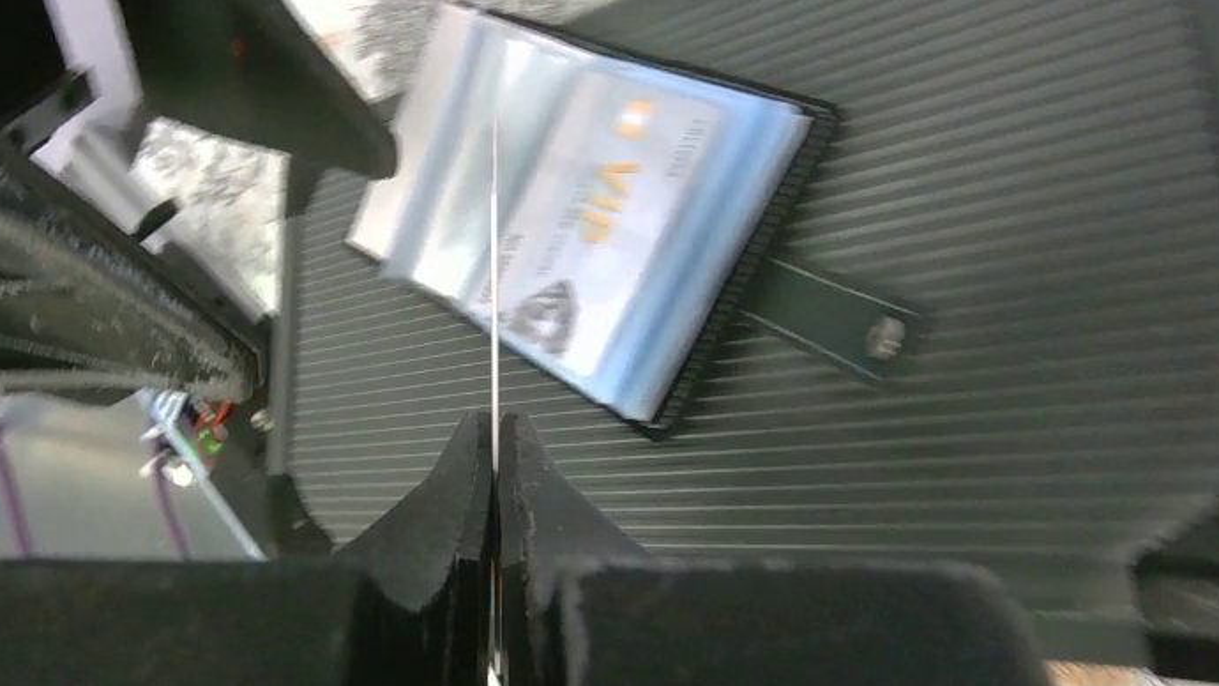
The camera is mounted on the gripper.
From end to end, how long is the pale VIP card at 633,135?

8.5 cm.

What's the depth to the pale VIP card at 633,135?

22.9 cm.

